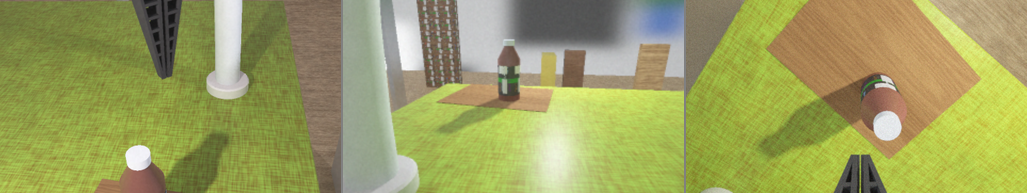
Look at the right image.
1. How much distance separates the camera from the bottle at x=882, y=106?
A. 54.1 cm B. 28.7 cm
B. 28.7 cm
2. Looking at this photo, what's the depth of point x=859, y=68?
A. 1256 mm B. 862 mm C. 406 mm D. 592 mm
C. 406 mm
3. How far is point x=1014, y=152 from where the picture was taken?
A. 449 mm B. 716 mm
A. 449 mm
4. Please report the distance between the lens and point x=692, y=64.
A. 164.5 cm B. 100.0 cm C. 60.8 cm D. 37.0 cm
B. 100.0 cm
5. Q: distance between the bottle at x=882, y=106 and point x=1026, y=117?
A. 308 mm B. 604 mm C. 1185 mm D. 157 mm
A. 308 mm
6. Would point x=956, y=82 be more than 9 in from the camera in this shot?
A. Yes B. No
A. Yes
